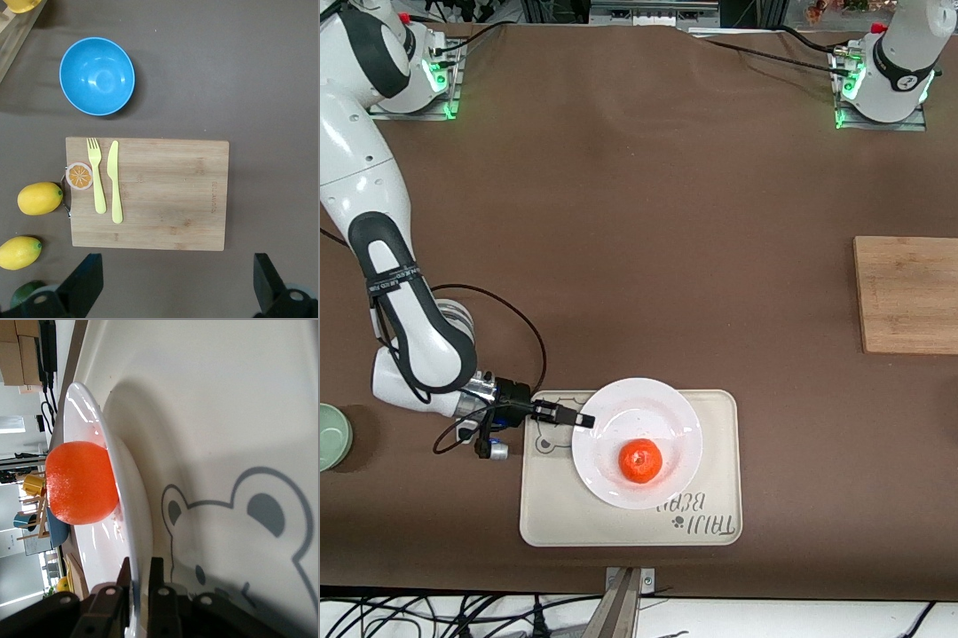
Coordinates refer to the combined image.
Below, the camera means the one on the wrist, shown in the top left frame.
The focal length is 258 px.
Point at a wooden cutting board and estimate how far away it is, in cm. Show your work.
Position in the image: (173, 192)
Edges: (71, 191), (226, 196)
Size in the image = sqrt((226 - 71)^2 + (196 - 191)^2) = 155 px
Real size: about 32.6 cm
Depth = focal length * real size / size in the image = 258 * 32.6 / 155 = 54.3 cm
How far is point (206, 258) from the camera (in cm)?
57.6
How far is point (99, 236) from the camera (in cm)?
55.7
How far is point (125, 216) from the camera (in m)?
0.549
